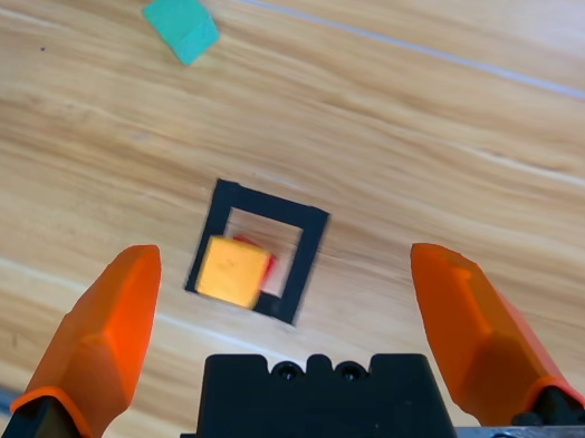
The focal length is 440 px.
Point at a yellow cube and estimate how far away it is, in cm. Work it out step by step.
Location: (233, 272)
Endpoints: (203, 261), (264, 281)
Apparent span = √((264 − 203)² + (281 − 261)²) = 64 px
True span ≈ 4.5 cm
Depth = focal length × true span ÷ apparent span = 440 × 4.5 ÷ 64 = 30.9 cm
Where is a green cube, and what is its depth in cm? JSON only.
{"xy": [181, 21], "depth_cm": 33.9}
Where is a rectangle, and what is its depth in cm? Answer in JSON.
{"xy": [256, 251], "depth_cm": 30.2}
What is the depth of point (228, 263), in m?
0.303
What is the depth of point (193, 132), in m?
0.383
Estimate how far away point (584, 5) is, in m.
0.355
